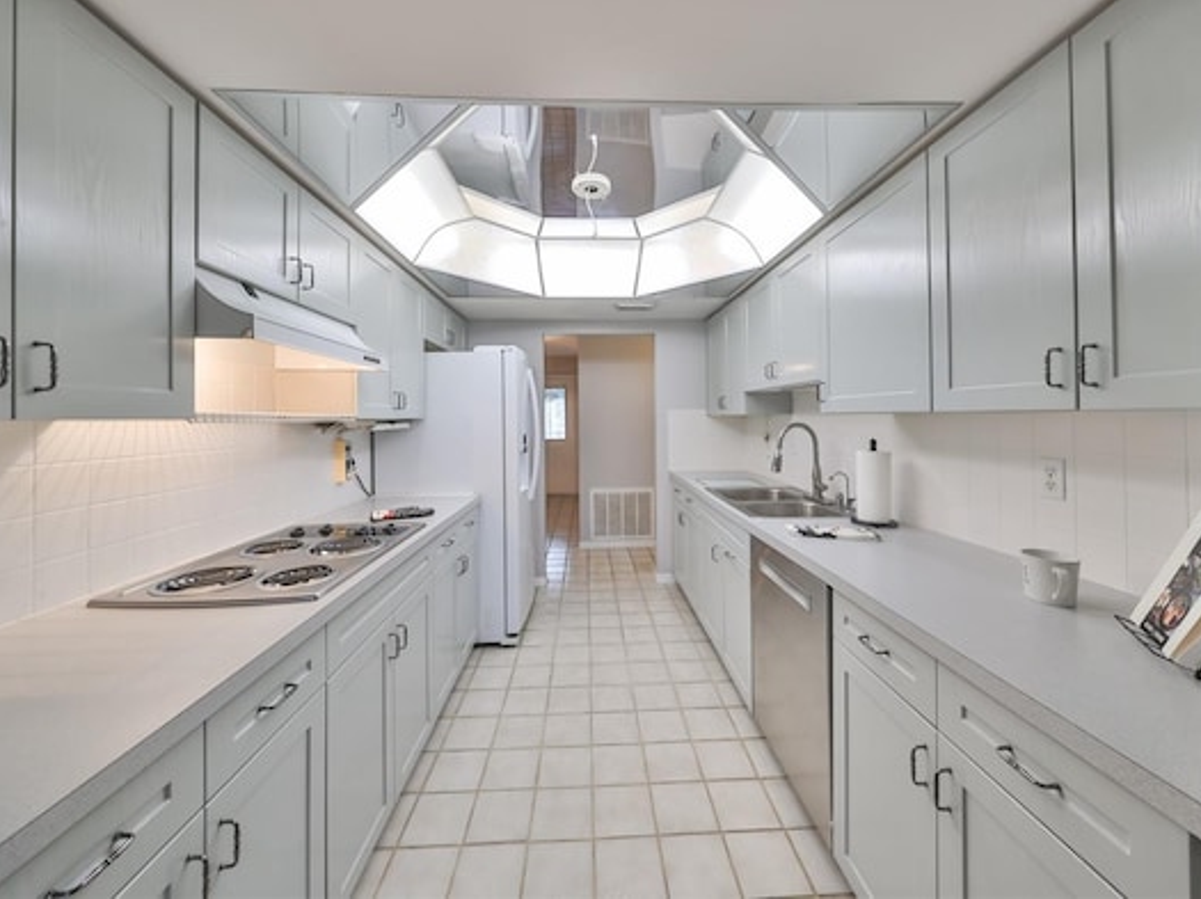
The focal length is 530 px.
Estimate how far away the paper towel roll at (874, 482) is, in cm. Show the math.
Endpoints: (871, 439), (874, 525)
Actual size ≈ 35.7 cm
Size in the image = √((874 - 871)² + (525 - 439)²) = 86 px
Distance from the camera = focal length × actual size / size in the image = 530 × 35.7 / 86 = 220.0 cm
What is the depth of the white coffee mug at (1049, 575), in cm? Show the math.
Endpoints: (1021, 576), (1079, 576)
Actual size ≈ 13.8 cm
Size in the image = 1079 - 1021 = 58 px
Distance from the camera = focal length × actual size / size in the image = 530 × 13.8 / 58 = 126.1 cm
